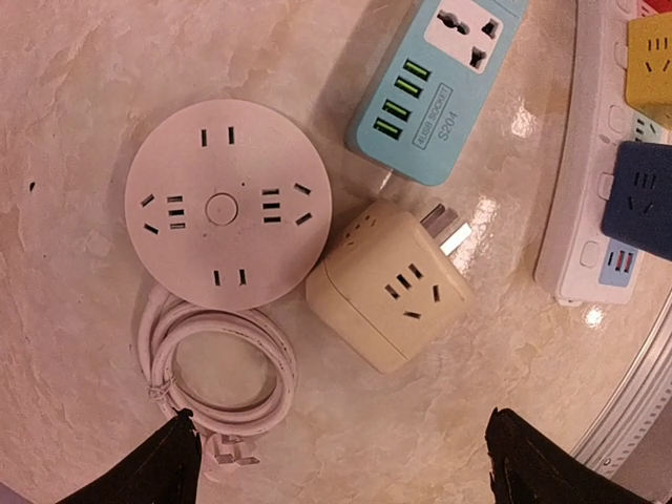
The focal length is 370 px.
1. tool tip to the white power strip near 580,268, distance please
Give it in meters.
around 0.18 m
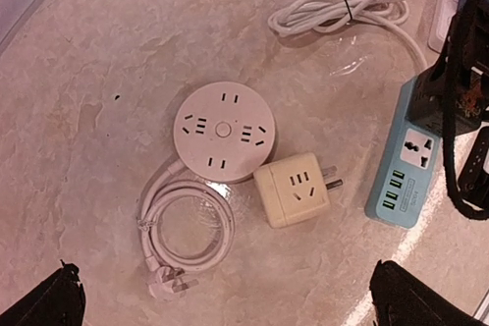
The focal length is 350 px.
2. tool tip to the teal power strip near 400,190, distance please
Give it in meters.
around 0.27 m
